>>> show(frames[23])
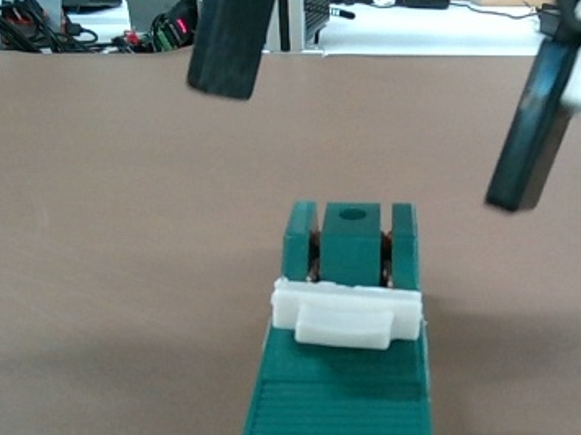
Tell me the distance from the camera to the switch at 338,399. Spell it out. Fifteen centimetres.
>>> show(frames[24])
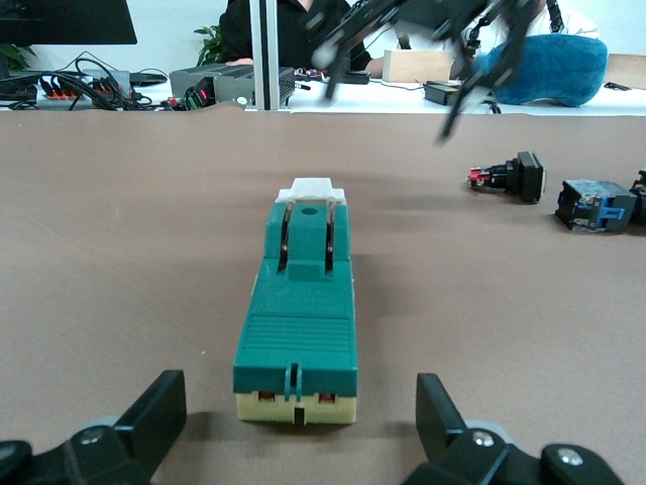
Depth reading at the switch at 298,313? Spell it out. Sixteen centimetres.
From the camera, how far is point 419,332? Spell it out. Nineteen centimetres.
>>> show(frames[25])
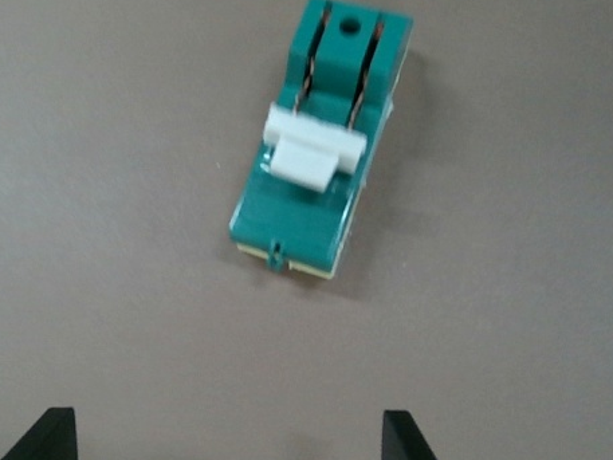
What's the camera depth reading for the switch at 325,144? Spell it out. Twenty centimetres.
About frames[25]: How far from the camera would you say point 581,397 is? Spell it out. Twenty-one centimetres.
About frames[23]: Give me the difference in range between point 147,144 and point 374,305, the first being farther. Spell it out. Twenty-nine centimetres.
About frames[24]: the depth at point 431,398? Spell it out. Thirteen centimetres.
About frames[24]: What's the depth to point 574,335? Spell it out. Nineteen centimetres.
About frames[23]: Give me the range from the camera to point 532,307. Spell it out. Twenty-three centimetres.
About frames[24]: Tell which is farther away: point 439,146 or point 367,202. Point 439,146.
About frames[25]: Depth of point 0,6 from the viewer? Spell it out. Twenty-eight centimetres.
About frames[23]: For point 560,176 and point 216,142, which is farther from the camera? Point 216,142.
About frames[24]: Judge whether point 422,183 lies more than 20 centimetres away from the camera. Yes.
